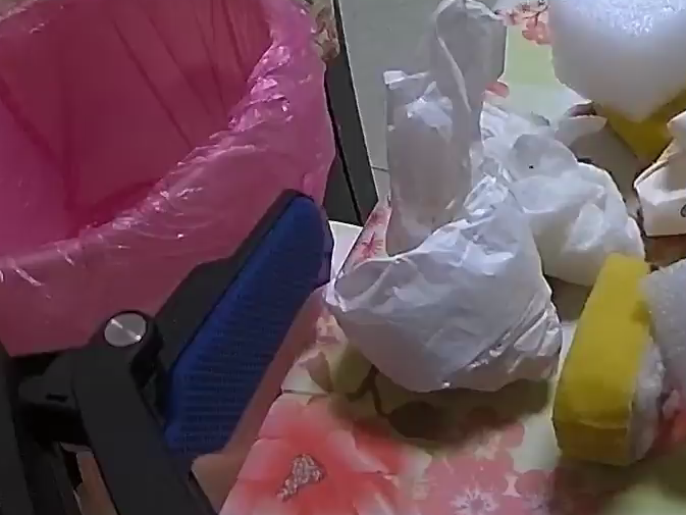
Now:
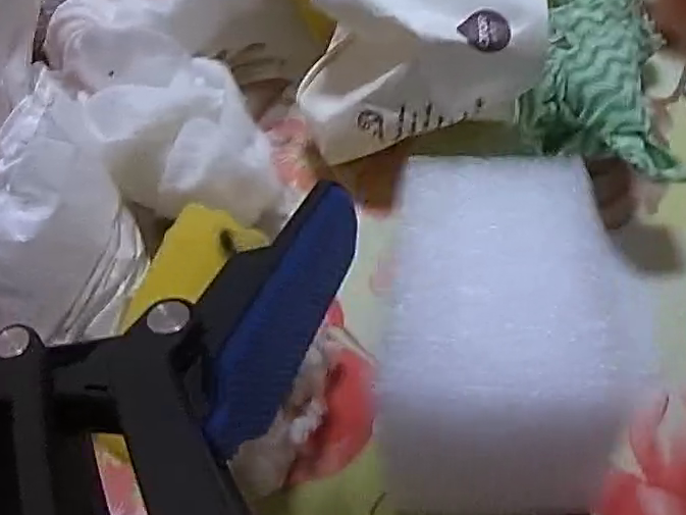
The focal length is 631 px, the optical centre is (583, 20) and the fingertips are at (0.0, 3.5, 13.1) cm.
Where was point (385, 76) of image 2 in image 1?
out of view
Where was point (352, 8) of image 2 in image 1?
out of view
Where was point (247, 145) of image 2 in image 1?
[625, 223]
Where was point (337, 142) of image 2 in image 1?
[659, 221]
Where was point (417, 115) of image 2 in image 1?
out of view
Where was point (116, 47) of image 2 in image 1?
[536, 149]
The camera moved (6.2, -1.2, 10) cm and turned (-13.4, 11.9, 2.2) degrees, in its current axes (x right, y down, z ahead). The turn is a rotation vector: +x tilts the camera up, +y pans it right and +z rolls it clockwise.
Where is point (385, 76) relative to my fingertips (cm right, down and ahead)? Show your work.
Same point in image 1: out of view, so can't triangulate
Depth by eye ≈ 17.3 cm
Right of the camera ≈ -5.6 cm
Down from the camera ≈ 1.6 cm
Offset = (right, down, depth) - fingertips = (-5.6, 1.6, 17.3) - (0.0, 3.5, 13.1) = (-5.6, -1.9, 4.2) cm
Between the fingers? no
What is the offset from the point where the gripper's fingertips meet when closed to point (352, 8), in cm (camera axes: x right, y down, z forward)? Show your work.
Same point in image 1: out of view, so can't triangulate
Depth by eye ≈ 17.0 cm
Right of the camera ≈ -6.5 cm
Down from the camera ≈ -0.3 cm
Offset = (right, down, depth) - fingertips = (-6.5, -0.3, 17.0) - (0.0, 3.5, 13.1) = (-6.5, -3.8, 3.9) cm
Between the fingers? no
